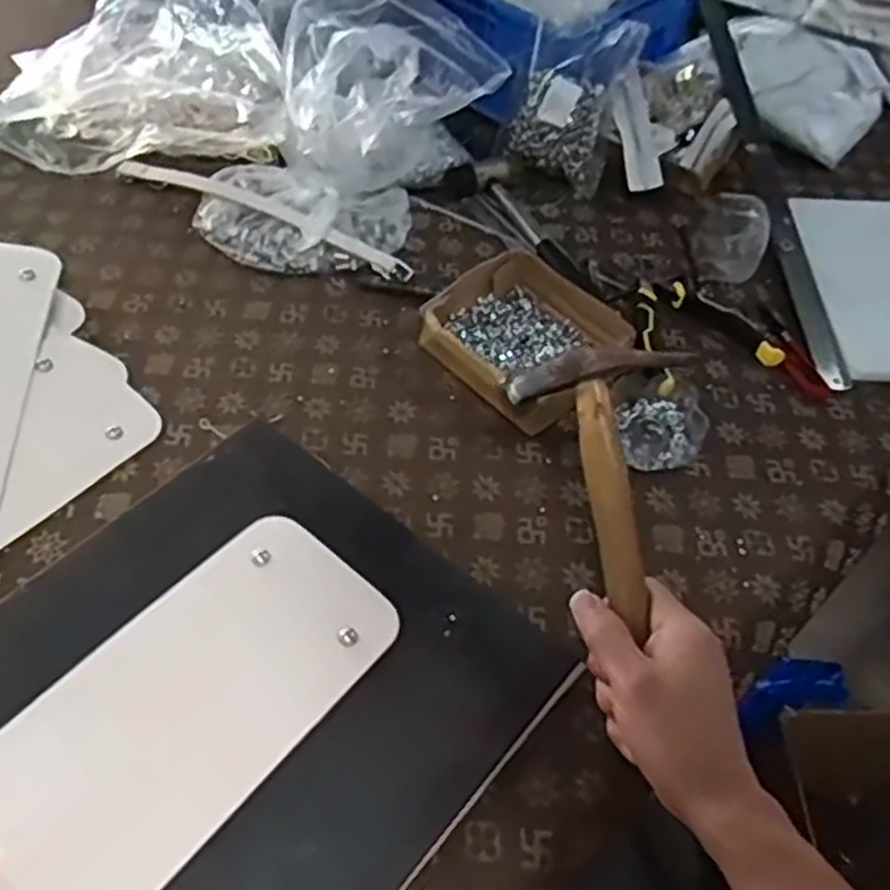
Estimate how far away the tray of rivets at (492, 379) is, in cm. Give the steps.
Opposite edges: (437, 294), (572, 409)
Real span: about 14.6 cm
Apparent span = sqrt((572 - 437)^2 + (409 - 294)^2) = 177 px
Focal length: about 820 px
Depth = focal length * real span / apparent span = 820 * 14.6 / 177 = 67.6 cm
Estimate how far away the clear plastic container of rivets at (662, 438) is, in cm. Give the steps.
Opposite edges: (617, 429), (708, 429)
Real span: about 7.1 cm
Apparent span = 708 - 617 = 91 px
Depth = focal length * real span / apparent span = 820 * 7.1 / 91 = 64.0 cm
